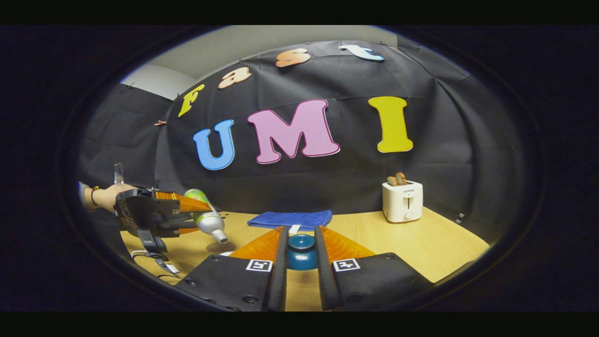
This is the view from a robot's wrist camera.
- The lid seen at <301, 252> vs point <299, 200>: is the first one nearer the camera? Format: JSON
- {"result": true}
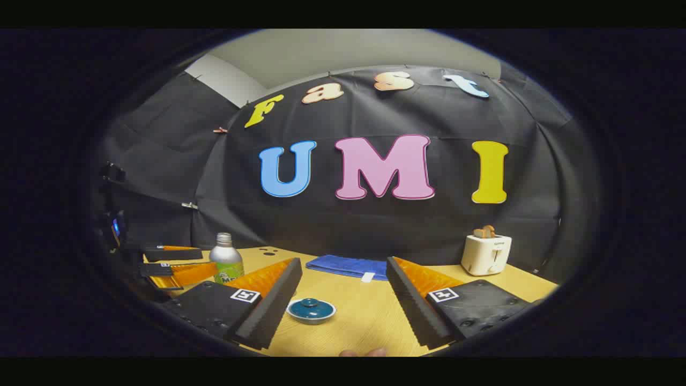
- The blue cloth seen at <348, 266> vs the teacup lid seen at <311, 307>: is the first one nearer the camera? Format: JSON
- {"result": false}
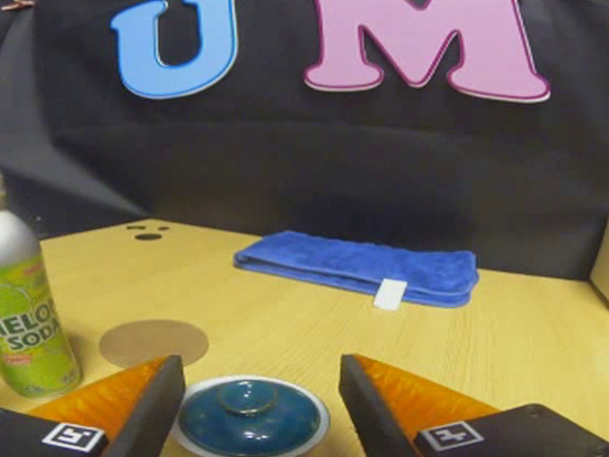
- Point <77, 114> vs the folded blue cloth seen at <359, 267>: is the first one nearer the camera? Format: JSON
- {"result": false}
